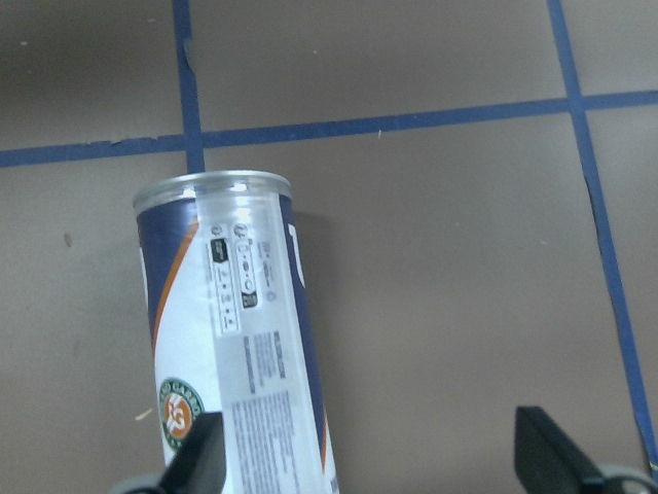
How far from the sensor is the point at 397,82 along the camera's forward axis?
301 millimetres

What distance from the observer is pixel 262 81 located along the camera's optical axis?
0.294 meters

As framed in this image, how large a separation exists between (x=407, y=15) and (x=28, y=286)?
0.922ft

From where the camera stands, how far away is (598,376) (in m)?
0.285

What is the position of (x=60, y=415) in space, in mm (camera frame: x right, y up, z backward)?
(-146, -90, -257)

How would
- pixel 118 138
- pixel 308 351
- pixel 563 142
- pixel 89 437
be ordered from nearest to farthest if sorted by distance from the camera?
pixel 308 351
pixel 89 437
pixel 118 138
pixel 563 142

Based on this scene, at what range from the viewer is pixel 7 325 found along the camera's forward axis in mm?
261

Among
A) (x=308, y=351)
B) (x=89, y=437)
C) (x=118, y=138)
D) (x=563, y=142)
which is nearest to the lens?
(x=308, y=351)

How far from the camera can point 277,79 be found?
0.967 feet

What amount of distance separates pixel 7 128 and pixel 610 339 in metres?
0.379

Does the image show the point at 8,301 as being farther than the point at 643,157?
No

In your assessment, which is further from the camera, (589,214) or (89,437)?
(589,214)

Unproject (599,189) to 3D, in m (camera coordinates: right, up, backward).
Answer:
(0.171, 0.037, -0.303)

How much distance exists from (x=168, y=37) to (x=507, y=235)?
241 mm

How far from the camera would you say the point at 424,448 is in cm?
27.1

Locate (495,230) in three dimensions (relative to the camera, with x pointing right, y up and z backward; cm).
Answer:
(10.1, 1.1, -29.3)

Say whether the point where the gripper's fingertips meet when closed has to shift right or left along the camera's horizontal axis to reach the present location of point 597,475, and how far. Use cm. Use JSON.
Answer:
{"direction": "right", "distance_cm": 4.9}

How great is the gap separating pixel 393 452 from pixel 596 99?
258 millimetres

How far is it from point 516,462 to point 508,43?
0.267 metres

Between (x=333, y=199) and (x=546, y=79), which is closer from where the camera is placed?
(x=333, y=199)

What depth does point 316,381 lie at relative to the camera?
0.698 ft

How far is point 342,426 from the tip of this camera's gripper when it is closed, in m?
0.116

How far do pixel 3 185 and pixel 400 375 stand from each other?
252 mm

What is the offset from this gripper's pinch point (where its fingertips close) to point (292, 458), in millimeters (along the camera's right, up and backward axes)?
(-28, -28, -34)

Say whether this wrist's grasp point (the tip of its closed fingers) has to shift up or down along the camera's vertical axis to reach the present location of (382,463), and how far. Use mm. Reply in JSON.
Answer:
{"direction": "down", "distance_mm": 63}

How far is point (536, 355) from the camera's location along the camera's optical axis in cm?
28.4

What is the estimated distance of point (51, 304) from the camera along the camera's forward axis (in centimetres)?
26.5
